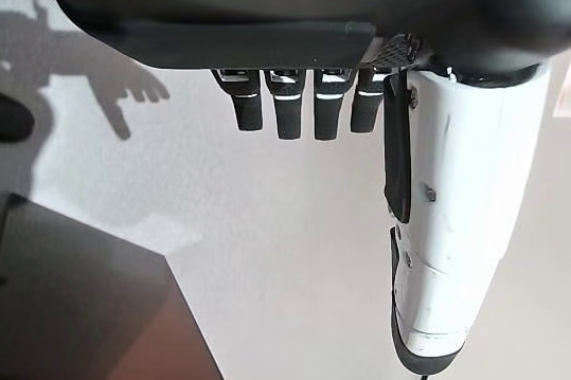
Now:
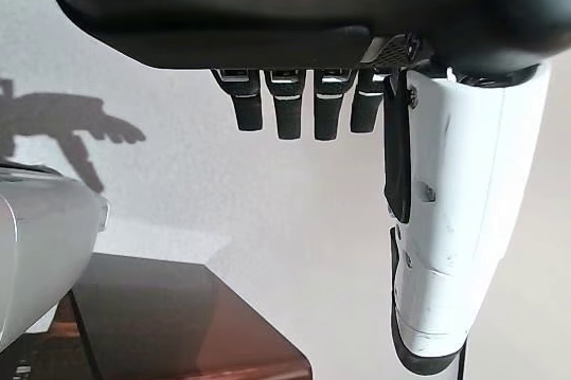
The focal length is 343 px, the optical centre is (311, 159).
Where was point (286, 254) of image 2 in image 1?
[256, 270]
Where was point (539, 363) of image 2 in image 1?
out of view
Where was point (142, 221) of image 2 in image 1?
[115, 192]
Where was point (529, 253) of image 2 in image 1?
[504, 343]
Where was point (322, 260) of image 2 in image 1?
[291, 287]
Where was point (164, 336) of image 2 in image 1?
[85, 330]
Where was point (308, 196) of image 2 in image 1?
[297, 216]
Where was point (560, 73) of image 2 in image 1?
out of view
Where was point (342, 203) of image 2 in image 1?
[329, 234]
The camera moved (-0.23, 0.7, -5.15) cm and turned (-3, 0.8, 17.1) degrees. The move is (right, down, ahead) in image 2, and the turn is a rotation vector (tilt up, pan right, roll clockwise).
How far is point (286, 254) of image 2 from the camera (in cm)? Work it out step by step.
Same point in image 1: (256, 270)
Lens distortion: small
Corrected for the turn = (256, 270) rotated by (3, -0.8, -17.1) degrees = (284, 263)
Disparity in y = 263 − 254 = 9 px, too small to triangulate
Depth ≈ 93.3 cm
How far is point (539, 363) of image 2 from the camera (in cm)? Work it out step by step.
Same point in image 1: out of view, so can't triangulate
Depth ≈ 139.0 cm
